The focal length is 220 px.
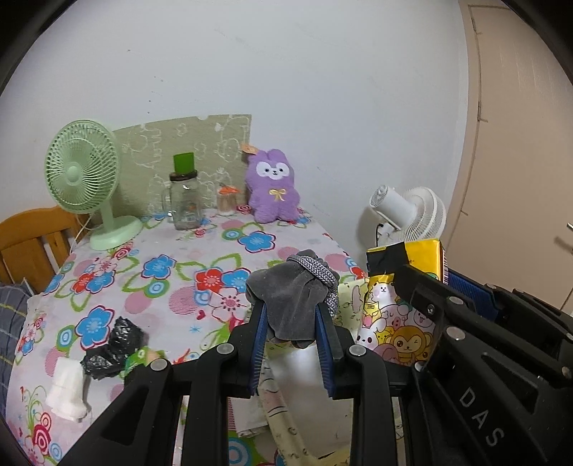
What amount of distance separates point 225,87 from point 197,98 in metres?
0.082

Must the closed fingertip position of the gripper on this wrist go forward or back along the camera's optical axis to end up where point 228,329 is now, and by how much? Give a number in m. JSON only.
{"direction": "forward", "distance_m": 0.147}

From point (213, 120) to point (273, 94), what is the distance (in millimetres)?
186

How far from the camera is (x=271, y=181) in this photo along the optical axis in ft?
1.799

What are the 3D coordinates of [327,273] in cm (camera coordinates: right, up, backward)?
(2.3, -1.4, -13.0)

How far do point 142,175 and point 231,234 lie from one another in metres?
0.349

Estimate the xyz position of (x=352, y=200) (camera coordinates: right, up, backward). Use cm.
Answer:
(24.2, 19.2, -79.8)

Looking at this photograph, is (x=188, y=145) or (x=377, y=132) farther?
(x=377, y=132)

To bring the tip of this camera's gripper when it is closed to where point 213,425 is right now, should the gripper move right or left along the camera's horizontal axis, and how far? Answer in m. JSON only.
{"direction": "left", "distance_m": 0.019}

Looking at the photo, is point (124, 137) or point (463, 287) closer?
point (463, 287)

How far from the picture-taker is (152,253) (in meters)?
0.415

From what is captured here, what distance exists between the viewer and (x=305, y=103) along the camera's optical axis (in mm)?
562

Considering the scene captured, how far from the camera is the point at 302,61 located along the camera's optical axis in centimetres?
48.0

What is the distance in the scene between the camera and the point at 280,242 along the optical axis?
0.484m

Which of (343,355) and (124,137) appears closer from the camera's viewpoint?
(343,355)

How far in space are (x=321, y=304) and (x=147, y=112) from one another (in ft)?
2.167

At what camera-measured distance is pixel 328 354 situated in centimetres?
7.8

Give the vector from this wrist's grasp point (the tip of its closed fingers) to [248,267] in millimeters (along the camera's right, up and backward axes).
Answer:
(-74, 5, -271)

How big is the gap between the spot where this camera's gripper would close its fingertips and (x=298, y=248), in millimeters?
338

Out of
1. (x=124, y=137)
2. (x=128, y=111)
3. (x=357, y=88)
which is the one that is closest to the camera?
(x=128, y=111)

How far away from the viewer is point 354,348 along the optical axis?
0.076 meters

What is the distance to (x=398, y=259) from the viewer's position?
0.120m

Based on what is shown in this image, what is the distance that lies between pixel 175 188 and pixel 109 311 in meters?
0.313

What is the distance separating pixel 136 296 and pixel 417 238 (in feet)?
2.461

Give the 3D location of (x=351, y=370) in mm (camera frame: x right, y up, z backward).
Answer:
(23, -43, -70)

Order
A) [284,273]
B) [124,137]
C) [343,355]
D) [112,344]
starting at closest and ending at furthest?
[343,355]
[284,273]
[112,344]
[124,137]

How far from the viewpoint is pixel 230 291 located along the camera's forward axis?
342 millimetres
